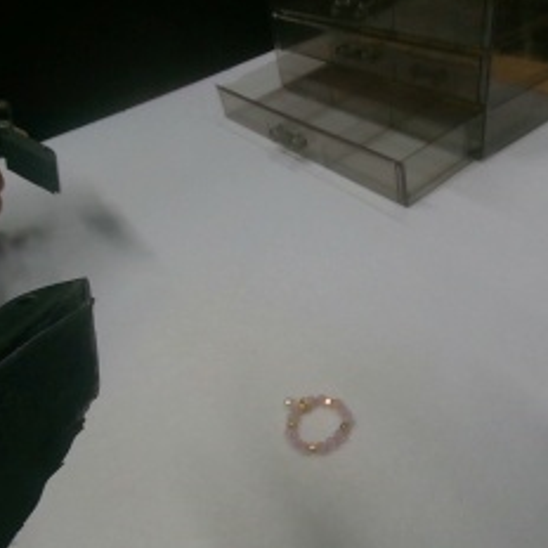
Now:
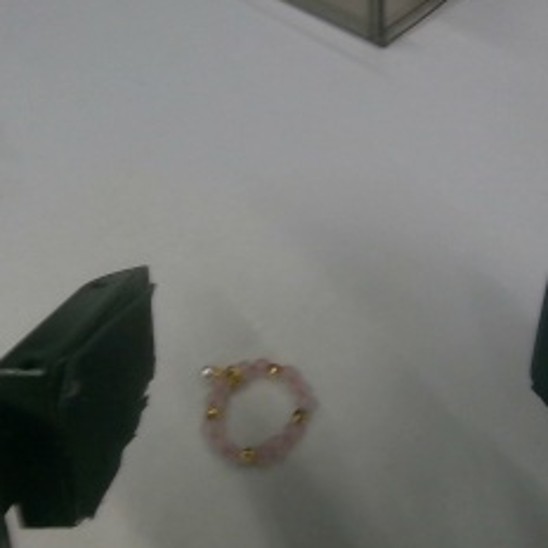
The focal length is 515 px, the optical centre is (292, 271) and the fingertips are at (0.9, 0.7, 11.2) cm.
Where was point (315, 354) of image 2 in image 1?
[355, 393]
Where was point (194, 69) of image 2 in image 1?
[280, 219]
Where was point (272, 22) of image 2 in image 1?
[333, 189]
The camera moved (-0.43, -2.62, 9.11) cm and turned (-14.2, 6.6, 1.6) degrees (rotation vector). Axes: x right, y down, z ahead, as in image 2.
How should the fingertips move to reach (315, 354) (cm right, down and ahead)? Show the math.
Same point in image 1: (355, 393)
Lens distortion: small
Corrected for the turn = (355, 393) rotated by (14.2, -6.6, -1.6) degrees = (296, 262)
Shift in y = 262 - 354 = -92 px
Pixels from centre = 262 - 271 = -9 px
Depth = (focal length × move down - pixels from centre × move ahead) / shift = (515 × (-2.62) - (-9) × 9.11) / (-92) = (-1349.3 - (-81.99)) / (-92) = -1267.31 / (-92) = 13.8 cm
Right of the camera = (x - centre x) × depth / focal length = (315 - 292) × 13.8 / 515 = 0.6 cm
Down from the camera = (y - centre y) × depth / focal length = (354 - 271) × 13.8 / 515 = 2.2 cm
Offset = (right, down, depth) - fingertips = (0.6, 2.2, 13.8) - (0.9, 0.7, 11.2) = (-0.3, 1.5, 2.6) cm
Between the fingers? no
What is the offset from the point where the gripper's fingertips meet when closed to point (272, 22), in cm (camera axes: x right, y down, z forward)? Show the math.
Same point in image 1: (333, 189)
Lens distortion: small
Corrected for the turn = (333, 189) rotated by (14.2, -6.6, -1.6) degrees = (270, 50)
Shift in y = 50 - 22 = 28 px
Pixels from centre = 50 - 271 = -221 px
Depth = (focal length × move down - pixels from centre × move ahead) / shift = (515 × (-2.62) - (-221) × 9.11) / 28 = (-1349.3 - (-2013.31)) / 28 = 664.01 / 28 = 23.7 cm
Right of the camera = (x - centre x) × depth / focal length = (272 - 292) × 23.7 / 515 = -0.9 cm
Down from the camera = (y - centre y) × depth / focal length = (22 - 271) × 23.7 / 515 = -11.5 cm
Offset = (right, down, depth) - fingertips = (-0.9, -11.5, 23.7) - (0.9, 0.7, 11.2) = (-1.8, -12.2, 12.5) cm
Between the fingers? no
